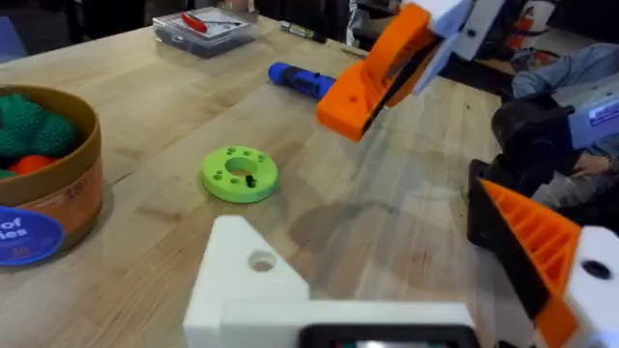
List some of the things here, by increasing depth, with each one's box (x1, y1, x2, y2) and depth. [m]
- brown round container: [0, 85, 103, 252], 0.269 m
- red toy: [9, 155, 55, 175], 0.288 m
- green toy: [0, 94, 77, 161], 0.290 m
- green ring: [201, 146, 279, 203], 0.405 m
- clear plastic box: [153, 7, 255, 58], 0.683 m
- black marker: [280, 21, 327, 44], 0.932 m

